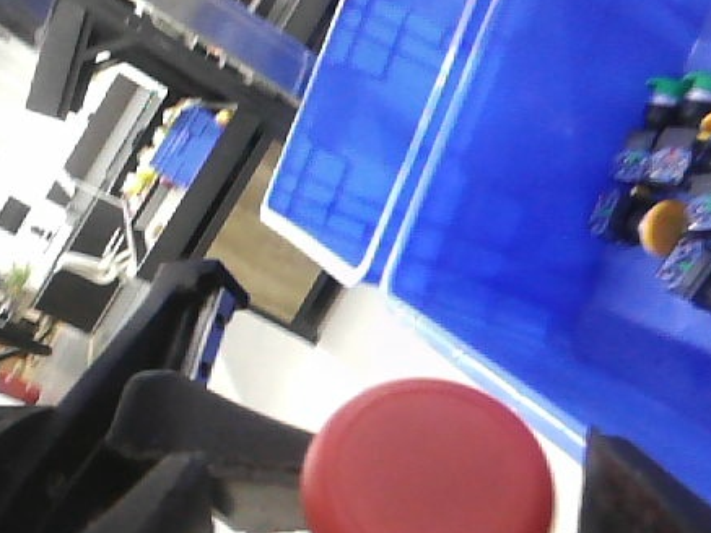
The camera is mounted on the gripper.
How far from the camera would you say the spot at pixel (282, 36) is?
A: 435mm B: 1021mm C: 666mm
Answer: B: 1021mm
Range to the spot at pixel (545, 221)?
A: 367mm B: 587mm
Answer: B: 587mm
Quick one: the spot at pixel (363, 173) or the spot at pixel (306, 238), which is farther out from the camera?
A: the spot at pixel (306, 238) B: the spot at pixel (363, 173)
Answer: B: the spot at pixel (363, 173)
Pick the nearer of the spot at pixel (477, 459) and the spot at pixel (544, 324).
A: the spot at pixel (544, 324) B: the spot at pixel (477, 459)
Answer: B: the spot at pixel (477, 459)
